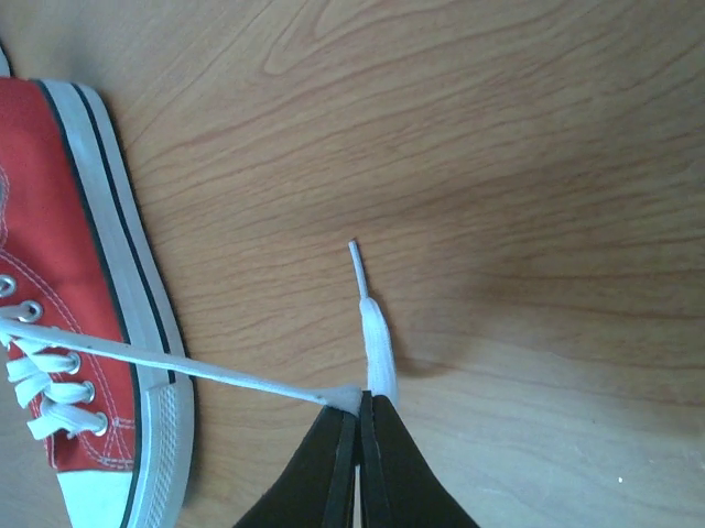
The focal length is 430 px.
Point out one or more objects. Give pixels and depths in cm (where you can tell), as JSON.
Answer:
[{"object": "lace", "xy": [220, 374]}, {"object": "red shoe", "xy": [66, 275], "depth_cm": 20.0}]

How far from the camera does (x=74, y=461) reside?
0.208 meters

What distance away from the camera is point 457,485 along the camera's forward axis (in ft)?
0.441

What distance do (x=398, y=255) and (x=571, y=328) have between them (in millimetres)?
53

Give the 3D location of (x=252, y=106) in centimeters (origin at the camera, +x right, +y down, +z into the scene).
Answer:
(-3.9, -6.1, 16.8)

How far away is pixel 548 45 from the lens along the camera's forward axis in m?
0.105

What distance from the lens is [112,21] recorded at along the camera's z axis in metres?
0.221

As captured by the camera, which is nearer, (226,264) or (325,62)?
(325,62)

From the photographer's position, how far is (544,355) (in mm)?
114

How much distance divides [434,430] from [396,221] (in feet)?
0.222

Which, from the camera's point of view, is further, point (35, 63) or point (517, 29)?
point (35, 63)

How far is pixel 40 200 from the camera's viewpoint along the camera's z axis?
202 mm

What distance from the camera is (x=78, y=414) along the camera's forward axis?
19.7 centimetres

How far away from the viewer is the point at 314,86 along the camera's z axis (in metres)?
0.149

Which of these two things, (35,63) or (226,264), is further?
(35,63)

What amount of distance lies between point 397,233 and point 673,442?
0.088 m

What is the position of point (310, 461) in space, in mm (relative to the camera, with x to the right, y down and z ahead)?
(-6, 29, 62)

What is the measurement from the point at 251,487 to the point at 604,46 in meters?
0.212
